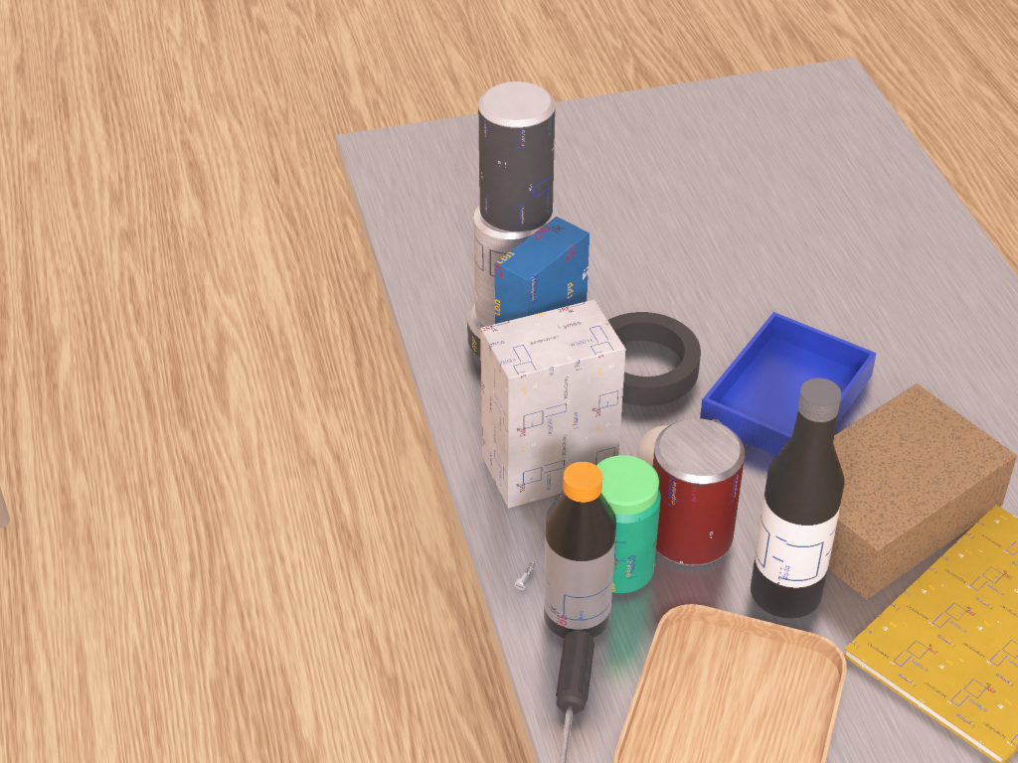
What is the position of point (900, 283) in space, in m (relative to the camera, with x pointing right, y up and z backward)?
(0.394, 0.099, -1.725)

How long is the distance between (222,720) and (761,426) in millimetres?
939

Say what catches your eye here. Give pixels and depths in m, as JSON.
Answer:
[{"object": "bottle", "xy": [580, 554], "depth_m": 1.324}, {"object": "screwdriver", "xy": [574, 680], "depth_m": 1.341}]

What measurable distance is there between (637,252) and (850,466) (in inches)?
15.81

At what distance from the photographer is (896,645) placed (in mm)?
1383

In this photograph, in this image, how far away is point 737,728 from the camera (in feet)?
4.372

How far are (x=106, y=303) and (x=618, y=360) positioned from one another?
4.950 feet

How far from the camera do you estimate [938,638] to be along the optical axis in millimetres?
1388

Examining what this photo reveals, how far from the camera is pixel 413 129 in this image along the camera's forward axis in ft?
6.289

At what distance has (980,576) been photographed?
1.435 m

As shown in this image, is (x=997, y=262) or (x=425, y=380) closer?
(x=425, y=380)

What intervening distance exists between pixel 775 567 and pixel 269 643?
40.79 inches

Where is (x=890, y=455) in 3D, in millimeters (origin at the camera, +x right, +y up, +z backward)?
(325, -63, -1461)

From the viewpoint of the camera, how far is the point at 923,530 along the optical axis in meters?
1.421

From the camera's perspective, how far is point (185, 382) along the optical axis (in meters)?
2.608

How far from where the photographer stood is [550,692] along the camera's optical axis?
1361 millimetres

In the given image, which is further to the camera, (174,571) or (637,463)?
(174,571)

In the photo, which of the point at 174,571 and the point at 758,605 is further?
the point at 174,571
